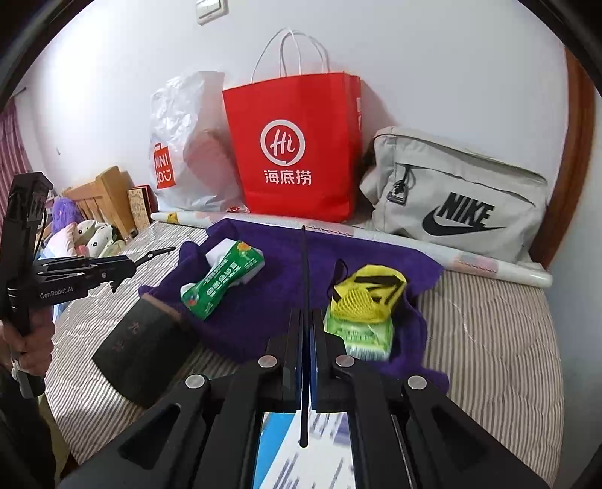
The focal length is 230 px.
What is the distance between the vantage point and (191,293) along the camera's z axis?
0.286 m

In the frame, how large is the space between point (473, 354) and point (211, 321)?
33.3 centimetres

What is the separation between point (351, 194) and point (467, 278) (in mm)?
245

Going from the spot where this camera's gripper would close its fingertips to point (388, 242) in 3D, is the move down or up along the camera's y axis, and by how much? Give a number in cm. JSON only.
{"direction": "up", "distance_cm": 5.7}

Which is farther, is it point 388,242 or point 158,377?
point 388,242

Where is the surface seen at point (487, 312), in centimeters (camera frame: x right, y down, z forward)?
(25.6, 8.0, 24.9)

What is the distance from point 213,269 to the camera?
0.307 metres

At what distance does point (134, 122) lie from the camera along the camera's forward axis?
54.2 cm

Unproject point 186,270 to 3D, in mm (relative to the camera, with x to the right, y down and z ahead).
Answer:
(-182, 22, 318)

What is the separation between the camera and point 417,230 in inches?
13.10

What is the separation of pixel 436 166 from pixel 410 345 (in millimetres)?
255

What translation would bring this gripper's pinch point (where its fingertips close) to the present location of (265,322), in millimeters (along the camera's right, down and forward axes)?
(-51, 45, 142)

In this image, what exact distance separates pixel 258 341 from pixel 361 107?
43.1cm

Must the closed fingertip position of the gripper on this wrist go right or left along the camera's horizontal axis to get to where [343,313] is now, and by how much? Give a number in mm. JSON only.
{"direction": "right", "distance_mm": 35}

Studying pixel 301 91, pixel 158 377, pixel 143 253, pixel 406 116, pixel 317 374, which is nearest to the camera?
pixel 317 374

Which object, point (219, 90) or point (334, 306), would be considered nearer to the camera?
point (334, 306)

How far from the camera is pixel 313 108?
30.6cm

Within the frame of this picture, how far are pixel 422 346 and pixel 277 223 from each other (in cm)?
28.9

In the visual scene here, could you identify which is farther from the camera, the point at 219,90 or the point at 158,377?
the point at 219,90

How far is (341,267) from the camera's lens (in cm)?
29.1

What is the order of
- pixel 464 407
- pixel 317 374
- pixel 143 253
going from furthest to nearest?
pixel 143 253 > pixel 464 407 > pixel 317 374

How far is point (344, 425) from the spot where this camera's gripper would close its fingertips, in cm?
8.7

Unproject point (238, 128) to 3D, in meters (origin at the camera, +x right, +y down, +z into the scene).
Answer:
(-0.125, -0.236, 0.370)

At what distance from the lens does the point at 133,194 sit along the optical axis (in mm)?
739

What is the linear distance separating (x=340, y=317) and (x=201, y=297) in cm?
18.2

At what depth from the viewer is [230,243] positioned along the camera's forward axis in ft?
1.163

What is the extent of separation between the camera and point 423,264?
0.284m
